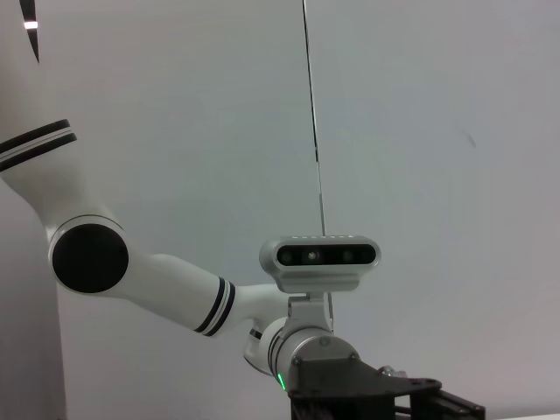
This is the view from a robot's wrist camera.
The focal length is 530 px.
How far away from the viewer does the plain pale wall @ (420, 131) sit? Roughly is fine. 79 centimeters.
From the camera's point of view, is the spot at (98, 88) more than 30 centimeters away? (yes/no) Yes.
